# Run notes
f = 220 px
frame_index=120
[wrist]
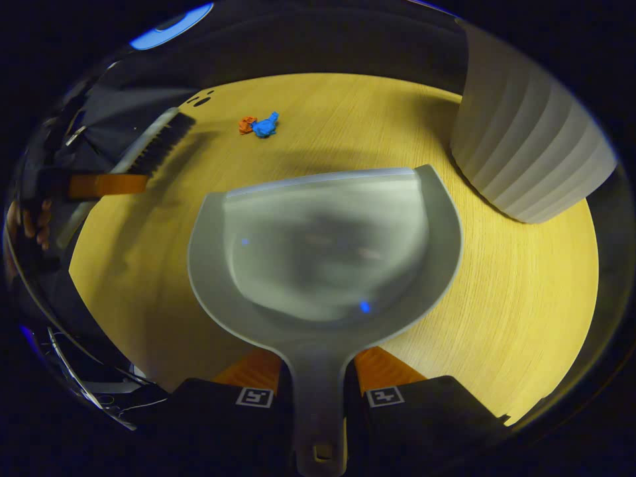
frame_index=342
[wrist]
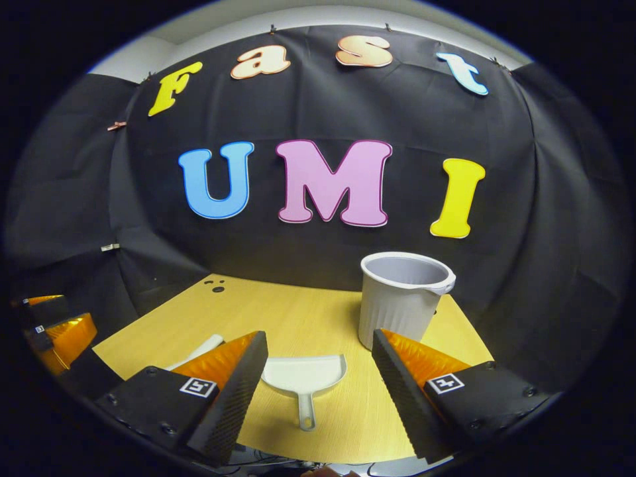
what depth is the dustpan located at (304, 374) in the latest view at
Estimated at 37.4 cm.
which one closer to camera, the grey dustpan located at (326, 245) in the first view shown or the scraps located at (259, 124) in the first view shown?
The grey dustpan is nearer the lens.
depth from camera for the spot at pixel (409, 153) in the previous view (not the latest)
I'd estimate 21.2 cm.
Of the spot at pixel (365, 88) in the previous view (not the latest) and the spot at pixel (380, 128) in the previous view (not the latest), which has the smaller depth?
Going with the spot at pixel (380, 128) in the previous view (not the latest).
